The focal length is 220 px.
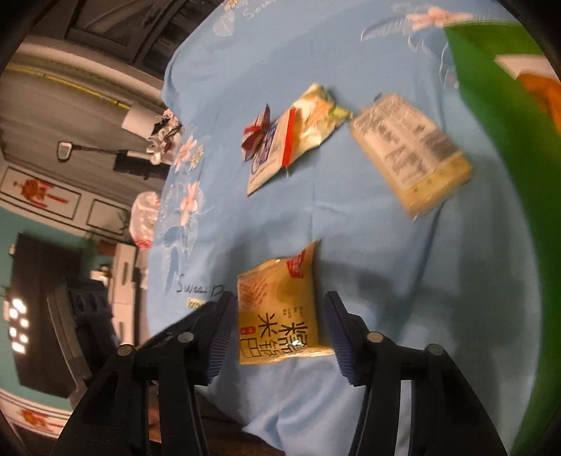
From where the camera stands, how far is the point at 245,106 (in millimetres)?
336

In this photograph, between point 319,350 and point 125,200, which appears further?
point 125,200

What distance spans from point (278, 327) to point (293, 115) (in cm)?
18.6

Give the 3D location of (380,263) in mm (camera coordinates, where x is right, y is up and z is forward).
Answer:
(66, -15, 130)

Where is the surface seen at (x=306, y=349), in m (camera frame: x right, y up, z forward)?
(0.017, -0.067, 0.121)

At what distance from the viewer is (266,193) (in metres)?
0.230

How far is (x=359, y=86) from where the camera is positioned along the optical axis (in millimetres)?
176

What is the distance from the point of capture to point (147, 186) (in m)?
1.745

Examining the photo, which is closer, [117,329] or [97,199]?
[117,329]

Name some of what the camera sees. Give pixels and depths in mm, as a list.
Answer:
- yellow rice-cracker packet (277, 309): 137 mm

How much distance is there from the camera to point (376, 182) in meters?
0.146

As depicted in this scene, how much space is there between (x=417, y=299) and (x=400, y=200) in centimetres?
6.1

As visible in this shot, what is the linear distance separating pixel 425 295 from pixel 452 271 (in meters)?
0.022

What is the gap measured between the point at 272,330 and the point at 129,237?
2437 mm

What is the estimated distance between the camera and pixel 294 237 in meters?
0.188

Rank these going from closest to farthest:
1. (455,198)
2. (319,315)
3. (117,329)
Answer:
(455,198) < (319,315) < (117,329)

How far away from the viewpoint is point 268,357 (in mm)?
134

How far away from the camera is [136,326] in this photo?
1.665 metres
